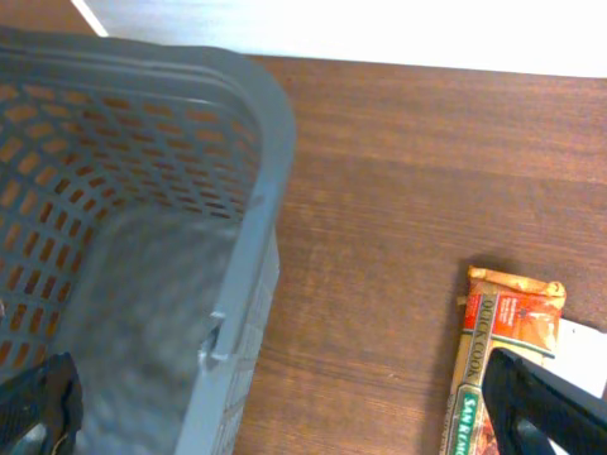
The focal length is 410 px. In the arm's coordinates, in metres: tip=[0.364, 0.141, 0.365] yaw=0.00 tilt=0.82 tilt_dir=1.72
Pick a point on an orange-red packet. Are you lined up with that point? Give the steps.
Orange-red packet: at (515, 303)
Spot straight below the gripper: (335, 380)
Error right in the picture ~ 0.181 m
Error up in the picture ~ 0.072 m
Picture right, in the arm's axes = (cos(yaw), sin(yaw)) = (cos(0.00), sin(0.00)) = (1.000, 0.000)
Picture up, in the arm's axes = (-sin(yaw), cos(yaw)) = (0.000, 1.000)
Move = error right * picture right + error up * picture up = 0.181 * (1.000, 0.000) + 0.072 * (0.000, 1.000) = (0.181, 0.072) m
Target = tip + move = (0.364, 0.141) + (0.181, 0.072) = (0.545, 0.213) m
Distance to move = sqrt(0.181**2 + 0.072**2) = 0.195 m
Lined up (within 0.02 m)? 0.195 >= 0.02, so no
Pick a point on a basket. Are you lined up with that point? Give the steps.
Basket: at (85, 152)
Spot straight below the gripper: (335, 380)
Error right in the picture ~ -0.233 m
Error up in the picture ~ 0.209 m
Picture right, in the arm's axes = (cos(yaw), sin(yaw)) = (cos(0.00), sin(0.00)) = (1.000, 0.000)
Picture up, in the arm's axes = (-sin(yaw), cos(yaw)) = (0.000, 1.000)
Move = error right * picture right + error up * picture up = -0.233 * (1.000, 0.000) + 0.209 * (0.000, 1.000) = (-0.233, 0.209) m
Target = tip + move = (0.364, 0.141) + (-0.233, 0.209) = (0.131, 0.350) m
Distance to move = sqrt((-0.233)**2 + 0.209**2) = 0.313 m
Lined up (within 0.02 m)? 0.313 >= 0.02, so no
